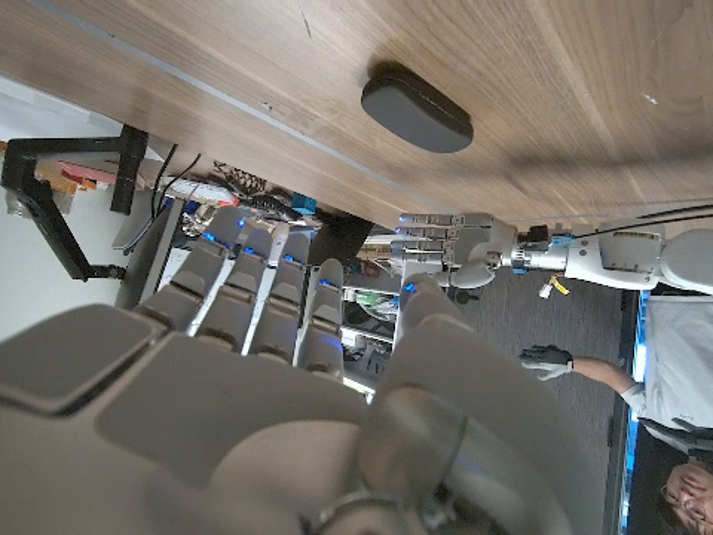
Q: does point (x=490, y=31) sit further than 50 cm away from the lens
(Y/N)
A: N.
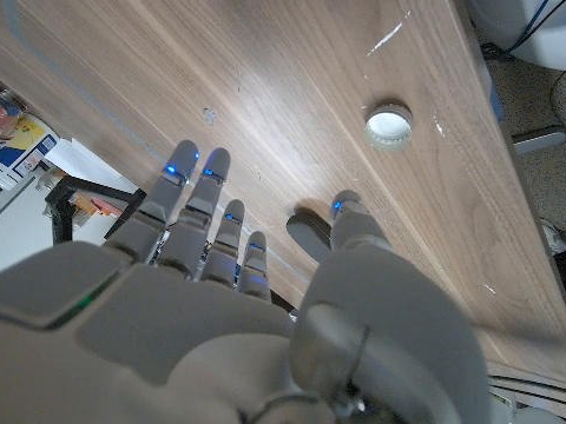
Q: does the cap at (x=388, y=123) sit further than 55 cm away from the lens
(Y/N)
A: N.
